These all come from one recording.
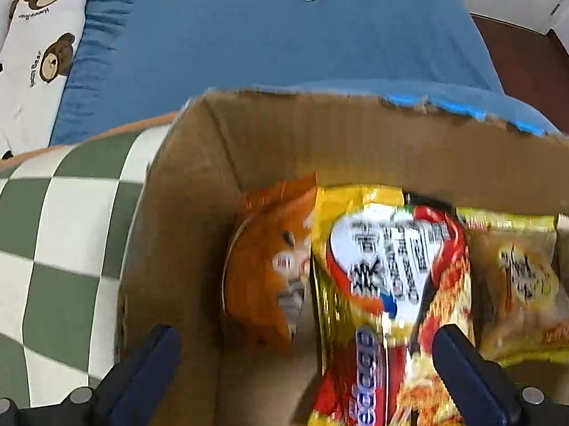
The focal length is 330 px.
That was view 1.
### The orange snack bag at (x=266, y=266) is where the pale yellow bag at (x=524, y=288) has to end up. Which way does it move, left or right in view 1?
left

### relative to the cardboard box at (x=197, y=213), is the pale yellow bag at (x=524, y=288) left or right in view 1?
right

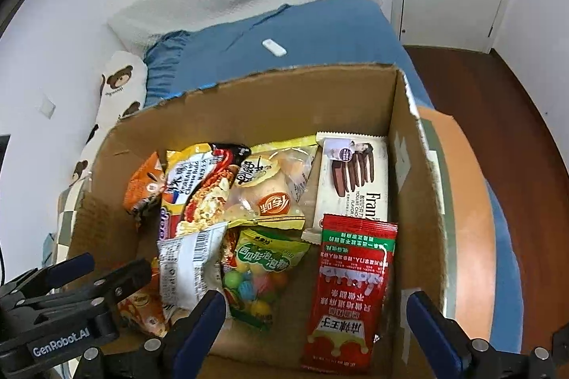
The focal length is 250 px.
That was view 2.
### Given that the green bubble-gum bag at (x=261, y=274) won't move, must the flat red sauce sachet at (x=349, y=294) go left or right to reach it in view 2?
left

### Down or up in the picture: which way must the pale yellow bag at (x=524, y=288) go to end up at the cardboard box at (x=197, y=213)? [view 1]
up

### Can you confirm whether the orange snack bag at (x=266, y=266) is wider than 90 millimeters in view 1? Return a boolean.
false

